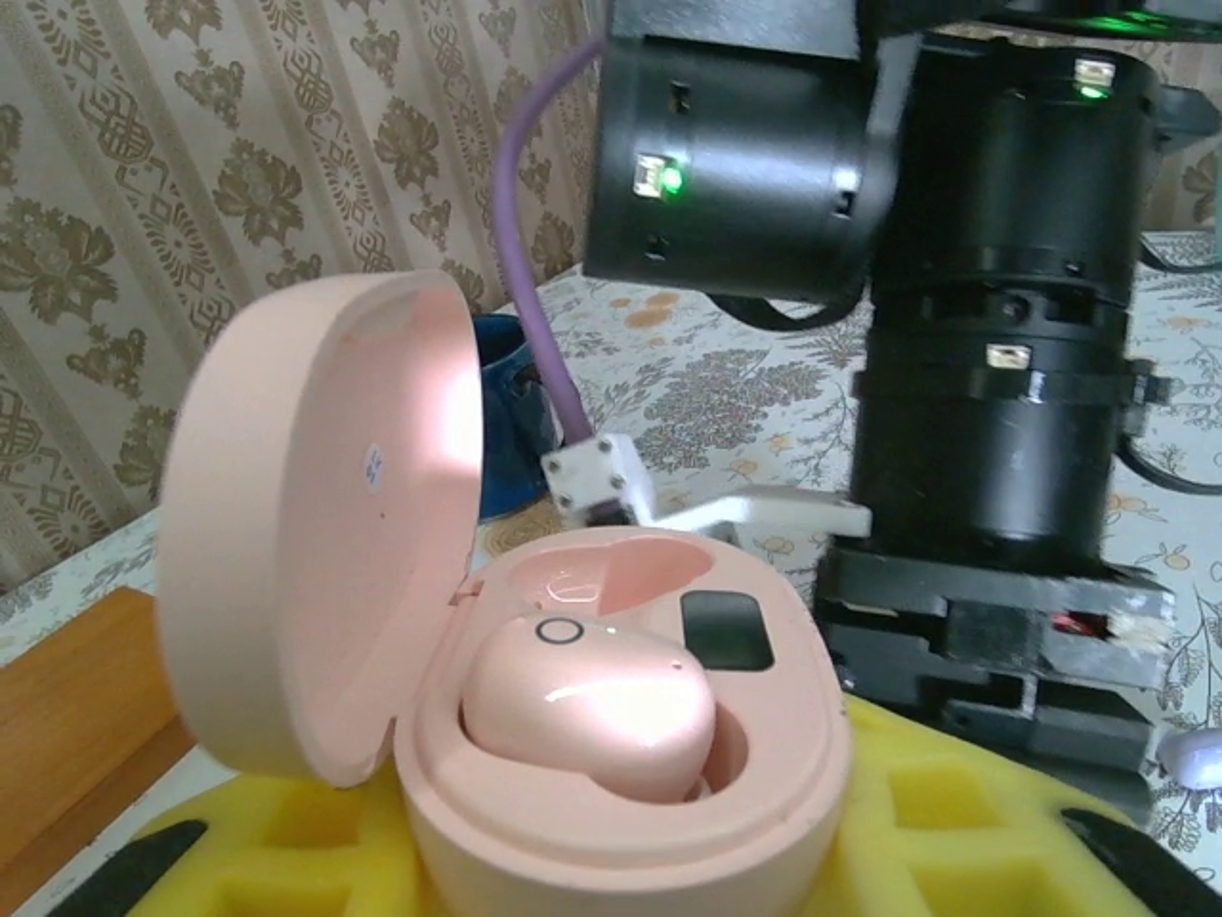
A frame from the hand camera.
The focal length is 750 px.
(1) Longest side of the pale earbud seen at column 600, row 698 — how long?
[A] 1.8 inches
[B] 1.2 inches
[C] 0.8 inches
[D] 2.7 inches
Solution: [C]
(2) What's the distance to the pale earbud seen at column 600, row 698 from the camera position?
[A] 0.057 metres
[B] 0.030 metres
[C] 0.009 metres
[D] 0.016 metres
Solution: [A]
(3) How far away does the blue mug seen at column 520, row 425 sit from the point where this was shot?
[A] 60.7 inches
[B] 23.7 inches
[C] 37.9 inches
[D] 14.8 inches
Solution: [D]
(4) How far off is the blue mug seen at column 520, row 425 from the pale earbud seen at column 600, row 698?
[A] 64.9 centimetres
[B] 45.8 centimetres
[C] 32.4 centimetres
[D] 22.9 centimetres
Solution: [C]
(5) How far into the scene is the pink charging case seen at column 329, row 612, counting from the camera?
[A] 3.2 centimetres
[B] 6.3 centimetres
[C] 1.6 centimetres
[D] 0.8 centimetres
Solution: [B]
